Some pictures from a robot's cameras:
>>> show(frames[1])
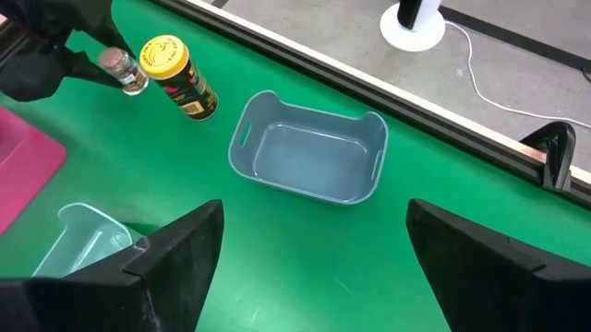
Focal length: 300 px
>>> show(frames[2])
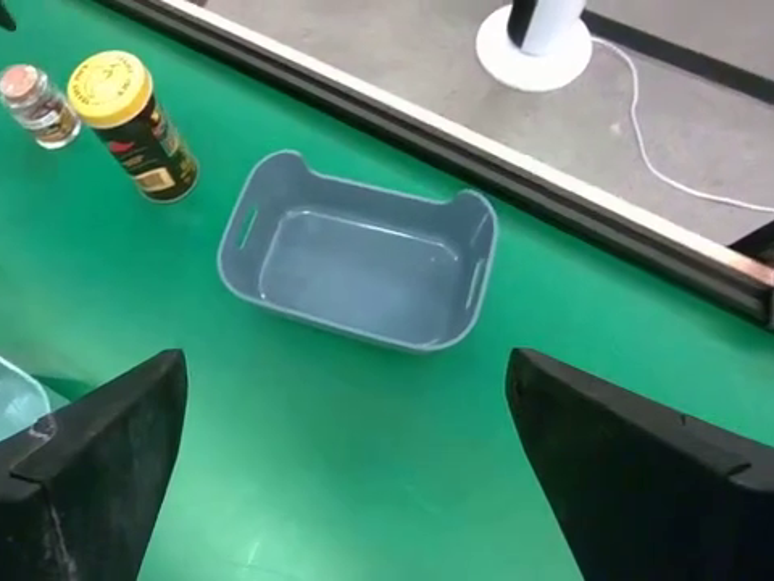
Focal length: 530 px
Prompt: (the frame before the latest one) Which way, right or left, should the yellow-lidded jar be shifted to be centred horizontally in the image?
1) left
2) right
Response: 2)

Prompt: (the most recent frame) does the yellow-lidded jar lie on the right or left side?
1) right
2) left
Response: 2)

